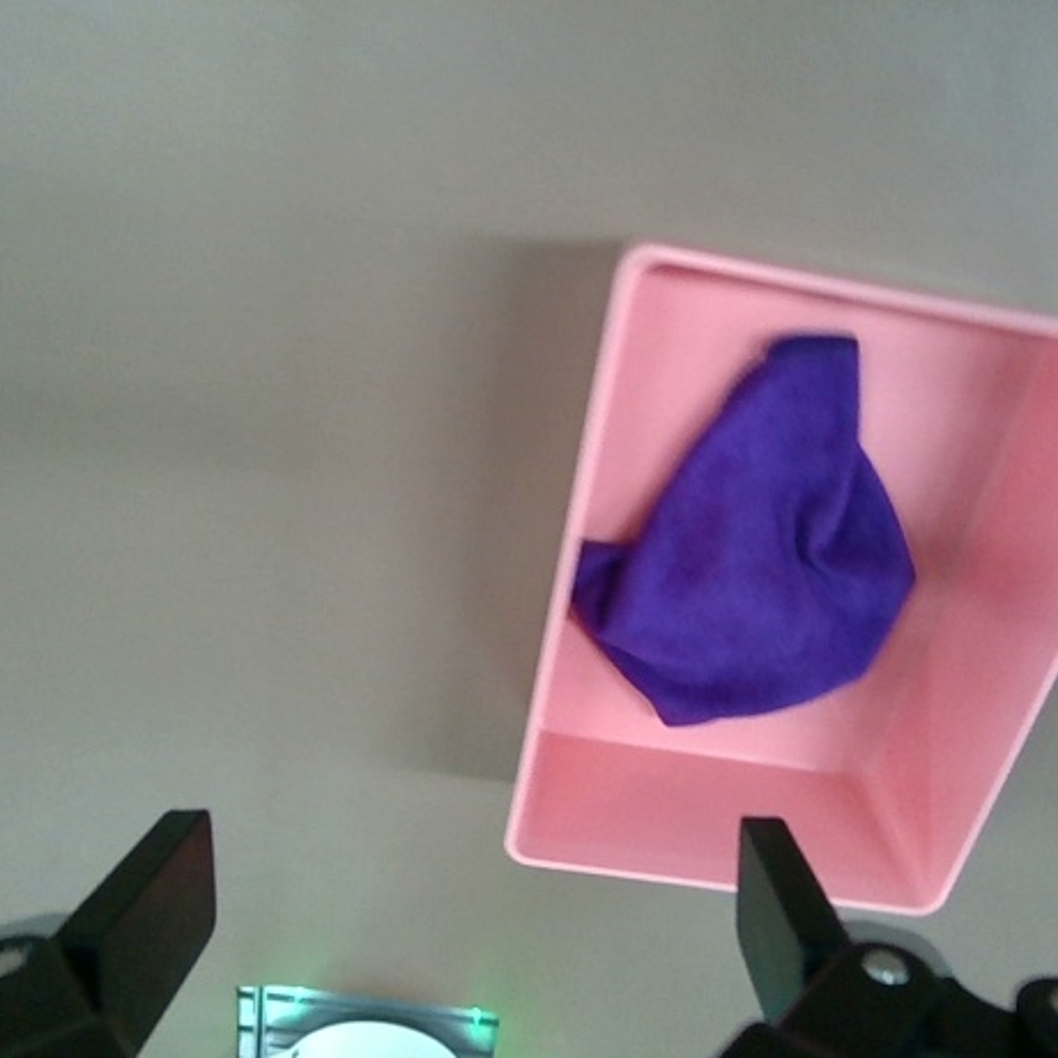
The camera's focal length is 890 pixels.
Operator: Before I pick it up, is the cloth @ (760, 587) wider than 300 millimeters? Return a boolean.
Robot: false
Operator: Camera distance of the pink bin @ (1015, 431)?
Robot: around 46.8 centimeters
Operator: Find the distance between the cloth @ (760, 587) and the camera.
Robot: around 49.4 centimeters
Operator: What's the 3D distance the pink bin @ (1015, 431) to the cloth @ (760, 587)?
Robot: around 15.7 centimeters
